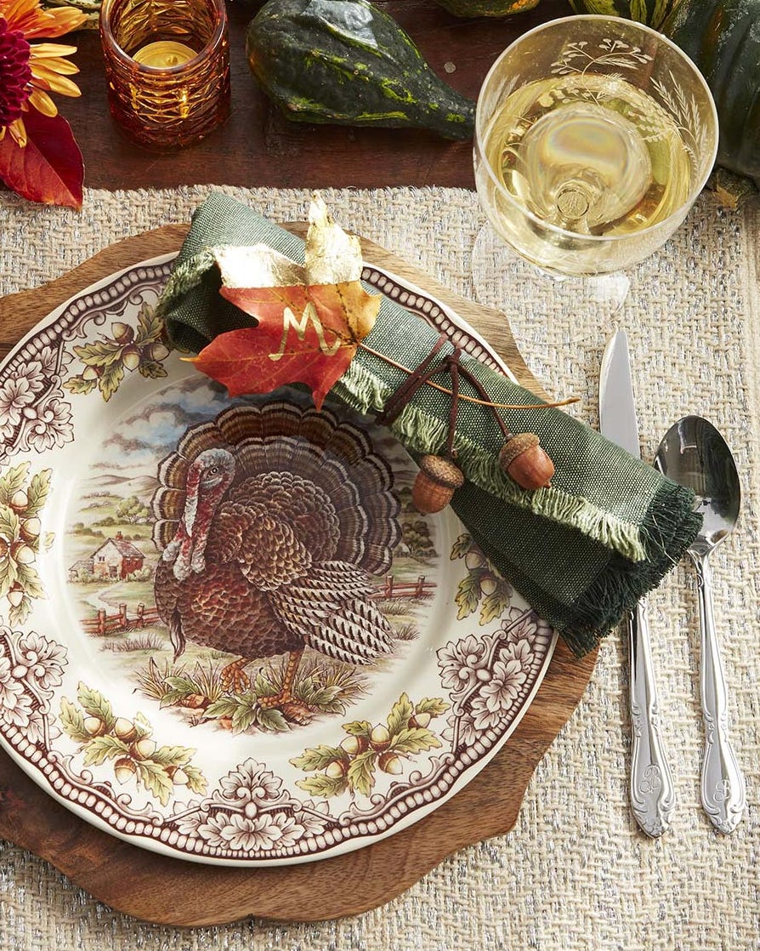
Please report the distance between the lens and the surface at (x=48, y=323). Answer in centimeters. Depth: 65.7 centimeters.
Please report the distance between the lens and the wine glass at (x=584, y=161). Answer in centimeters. Depth: 67.3 centimeters.
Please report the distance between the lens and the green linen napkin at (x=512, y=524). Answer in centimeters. Depth: 64.1 centimeters.
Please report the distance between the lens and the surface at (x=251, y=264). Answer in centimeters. Depth: 61.6 centimeters.
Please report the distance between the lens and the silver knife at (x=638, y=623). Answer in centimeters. Depth: 67.0 centimeters.
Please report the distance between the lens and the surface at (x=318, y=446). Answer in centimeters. Depth: 67.1 centimeters.
